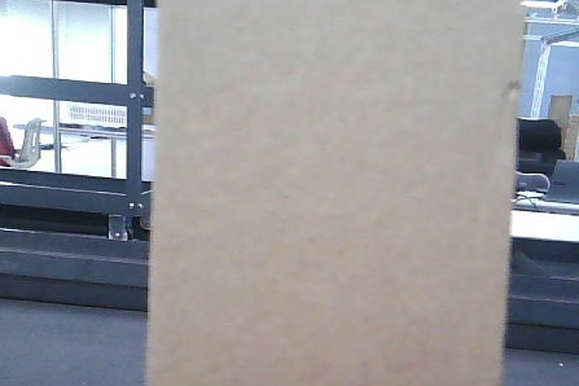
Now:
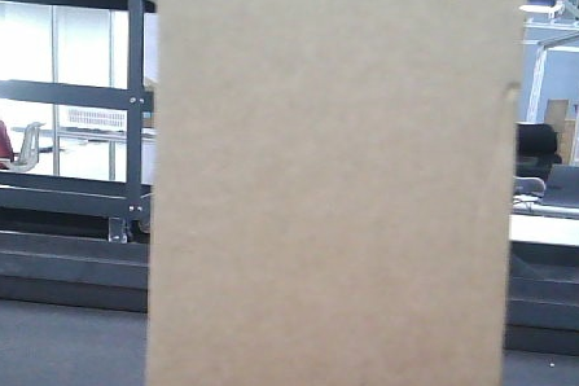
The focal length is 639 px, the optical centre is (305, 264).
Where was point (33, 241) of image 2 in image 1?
[31, 239]
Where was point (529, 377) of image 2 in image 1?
[538, 377]
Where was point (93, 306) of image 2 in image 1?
[93, 304]
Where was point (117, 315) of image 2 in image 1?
[116, 314]
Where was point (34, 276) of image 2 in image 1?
[32, 274]
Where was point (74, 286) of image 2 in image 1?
[73, 285]
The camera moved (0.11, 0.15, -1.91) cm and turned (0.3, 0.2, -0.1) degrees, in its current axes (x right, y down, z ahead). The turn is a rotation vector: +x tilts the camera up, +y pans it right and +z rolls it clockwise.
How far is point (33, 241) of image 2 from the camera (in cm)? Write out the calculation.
In image 1: (31, 239)
Lens distortion: small
Corrected for the turn = (31, 239) rotated by (-0.3, -0.2, 0.1) degrees = (28, 242)
Parallax in x = 28 − 33 = -5 px, too small to triangulate
Depth ≈ 115.7 cm
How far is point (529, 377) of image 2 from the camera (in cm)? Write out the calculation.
In image 1: (538, 377)
Lens distortion: small
Corrected for the turn = (538, 377) rotated by (-0.3, -0.2, 0.1) degrees = (535, 381)
Parallax in x = 535 − 529 = 6 px, too small to triangulate
Depth ≈ 88.1 cm
